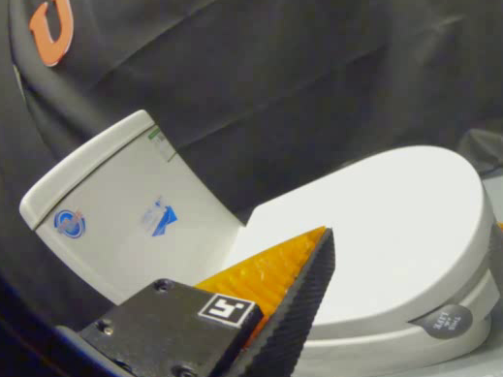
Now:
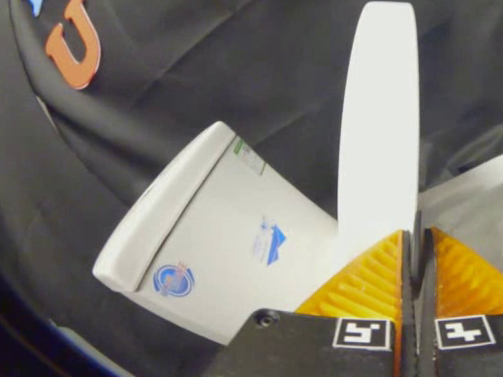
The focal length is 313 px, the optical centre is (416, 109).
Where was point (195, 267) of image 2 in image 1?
[88, 218]
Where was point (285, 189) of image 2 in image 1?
[191, 181]
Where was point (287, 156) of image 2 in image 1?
[217, 159]
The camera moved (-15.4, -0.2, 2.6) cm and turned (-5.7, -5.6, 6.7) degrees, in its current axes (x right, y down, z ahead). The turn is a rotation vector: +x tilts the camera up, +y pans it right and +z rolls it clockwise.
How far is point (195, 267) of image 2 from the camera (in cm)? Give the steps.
Same point in image 1: (88, 218)
Lens distortion: too large to triangulate
Depth by eye ≈ 22.9 cm
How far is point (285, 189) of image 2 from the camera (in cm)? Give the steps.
Same point in image 1: (191, 181)
Lens distortion: too large to triangulate
Depth by eye ≈ 50.2 cm
